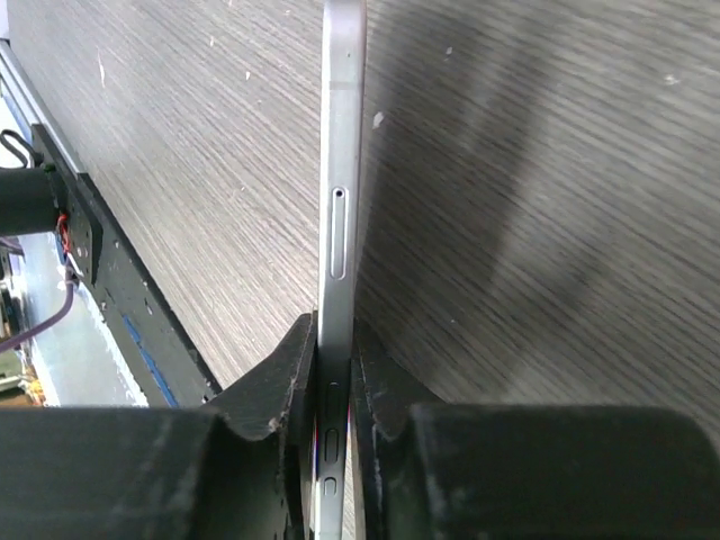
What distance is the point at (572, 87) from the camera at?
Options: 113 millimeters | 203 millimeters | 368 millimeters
113 millimeters
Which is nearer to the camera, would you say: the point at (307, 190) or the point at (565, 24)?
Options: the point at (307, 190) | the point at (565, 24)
the point at (565, 24)
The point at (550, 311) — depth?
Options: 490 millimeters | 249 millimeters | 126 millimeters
126 millimeters
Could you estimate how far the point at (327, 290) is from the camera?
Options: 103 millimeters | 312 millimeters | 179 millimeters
103 millimeters
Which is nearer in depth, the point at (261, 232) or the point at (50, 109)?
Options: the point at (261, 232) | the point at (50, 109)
the point at (261, 232)
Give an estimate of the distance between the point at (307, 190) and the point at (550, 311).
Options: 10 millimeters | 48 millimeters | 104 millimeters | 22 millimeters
104 millimeters
